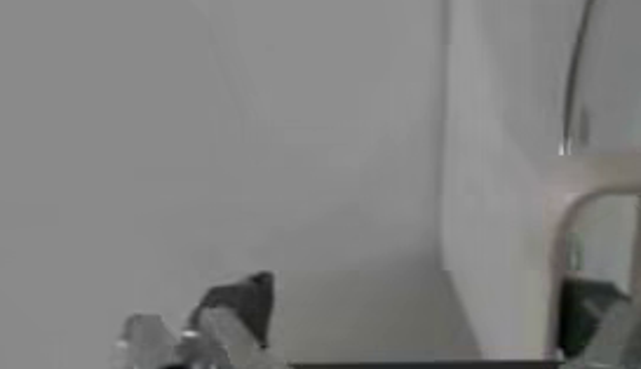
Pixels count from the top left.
### In terms of distance to the camera, which is greater: the spot at pixel column 473, row 38 or the spot at pixel column 545, row 71?
The spot at pixel column 473, row 38

### How long would a straight line from the spot at pixel column 419, row 320 to the spot at pixel column 172, row 135 be?
Approximately 0.276 m

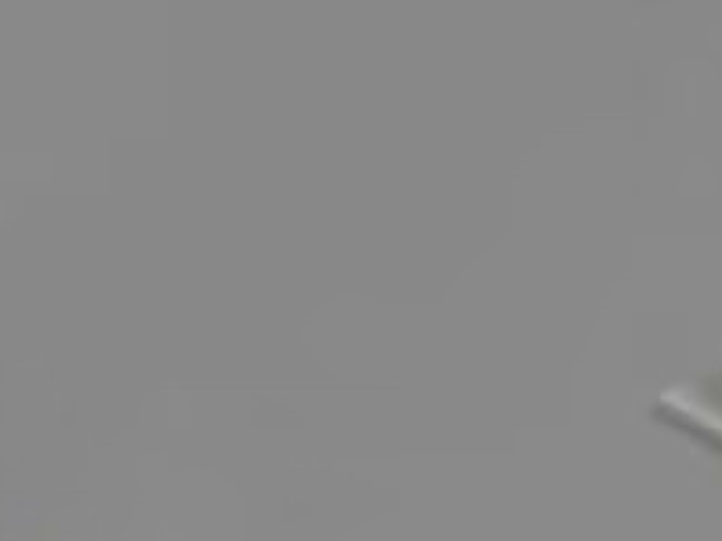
### How long would a straight line from the spot at pixel column 687, row 45 to the spot at pixel column 422, row 197 be?
Approximately 0.144 m

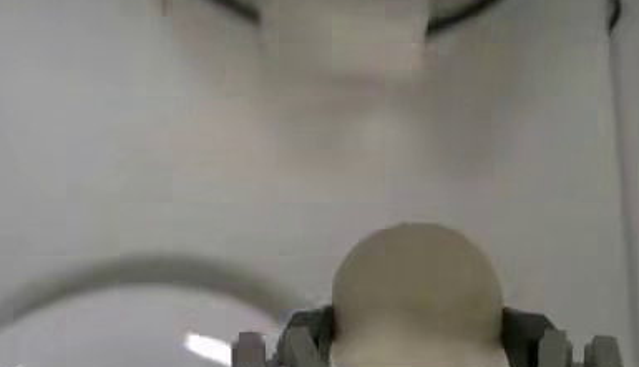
### How long would a straight line from the spot at pixel column 52, row 288 to the spot at pixel column 274, row 24 be?
Approximately 0.271 m

